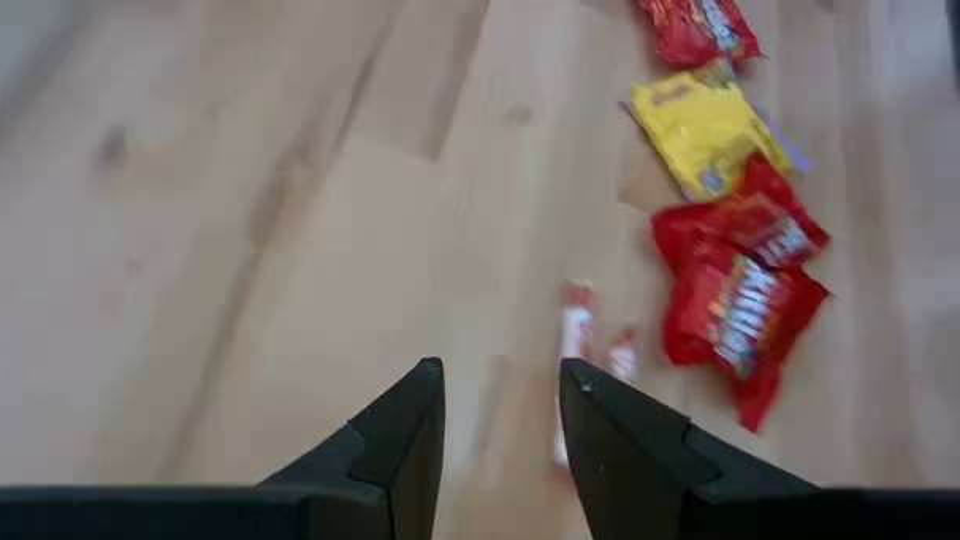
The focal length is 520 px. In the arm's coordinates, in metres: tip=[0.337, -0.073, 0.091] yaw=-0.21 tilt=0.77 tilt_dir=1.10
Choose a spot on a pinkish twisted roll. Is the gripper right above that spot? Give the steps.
Pinkish twisted roll: pixel (579, 339)
Where the gripper would land: (425, 431)
Error right in the picture ≈ 0.062 m
Error up in the picture ≈ 0.038 m
Picture right, in the arm's axes = (cos(yaw), sin(yaw)) = (cos(-0.21), sin(-0.21)) = (0.978, -0.208)
Picture up, in the arm's axes = (-sin(yaw), cos(yaw)) = (0.208, 0.978)
Move = error right · picture right + error up · picture up = 0.062 · (0.978, -0.208) + 0.038 · (0.208, 0.978) = (0.069, 0.024) m
Goal = tip + move = (0.337, -0.073) + (0.069, 0.024) = (0.406, -0.049) m
Length of the move = √(0.069² + 0.024²) = 0.073 m
Lined up (within 0.02 m)? 0.073 ≥ 0.02, so no
